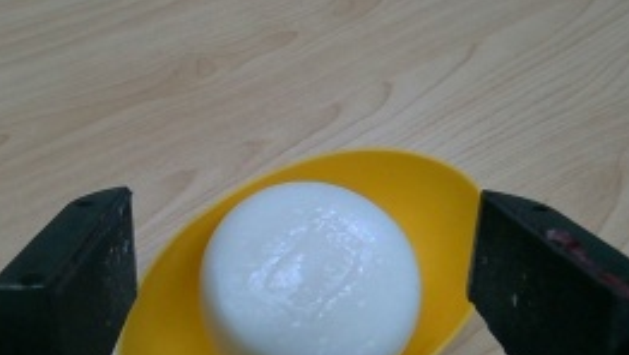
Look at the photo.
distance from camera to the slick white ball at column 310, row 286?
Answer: Roughly 5.7 inches
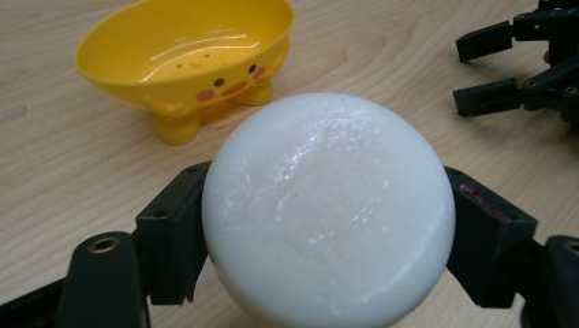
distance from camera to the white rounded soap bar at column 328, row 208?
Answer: Roughly 2.8 inches
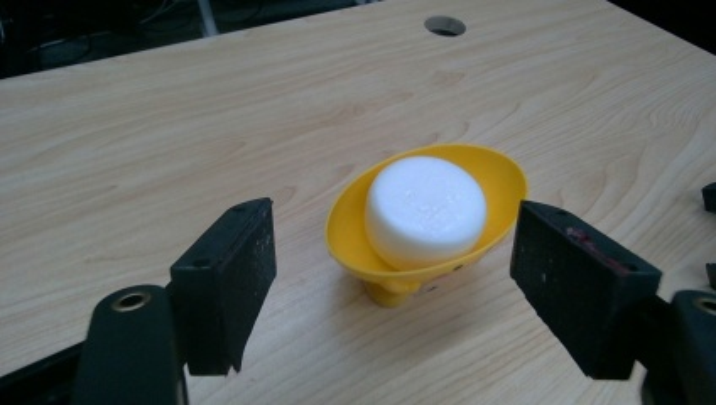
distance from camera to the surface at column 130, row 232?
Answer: Roughly 9.7 inches
